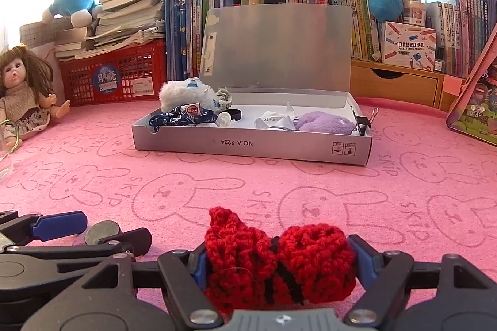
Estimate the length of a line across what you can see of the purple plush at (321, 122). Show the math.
Real span ≈ 7.5 cm
Opposite edges: (298, 120), (356, 125)
Apparent span = √((356 - 298)² + (125 - 120)²) = 58 px
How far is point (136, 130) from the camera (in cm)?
30.8
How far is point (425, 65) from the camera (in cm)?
49.5
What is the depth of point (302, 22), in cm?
48.9
